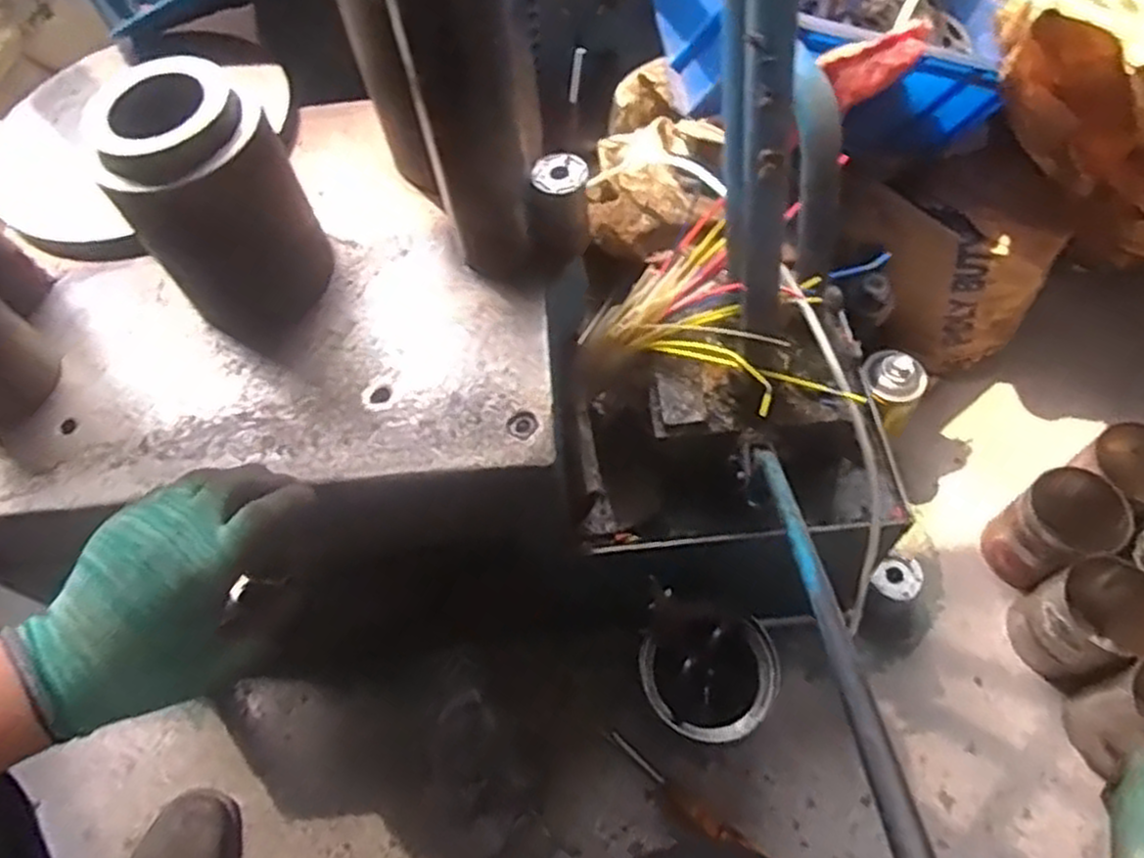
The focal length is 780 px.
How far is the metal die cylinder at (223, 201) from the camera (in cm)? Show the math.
Edges: (126, 72), (306, 318)
Actual size ≈ 21.1 cm
Size in pixels = sqrt((306 - 126)^2 + (318 - 72)^2) = 305 px
Distance = focal length * actual size / size in pixels = 780 * 21.1 / 305 = 54.0 cm
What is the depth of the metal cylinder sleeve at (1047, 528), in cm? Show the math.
Edges: (981, 554), (1123, 497)
Actual size ≈ 16.3 cm
Size in pixels = sqrt((1123 - 981)^2 + (554 - 497)^2) = 153 px
Distance = focal length * actual size / size in pixels = 780 * 16.3 / 153 = 83.1 cm
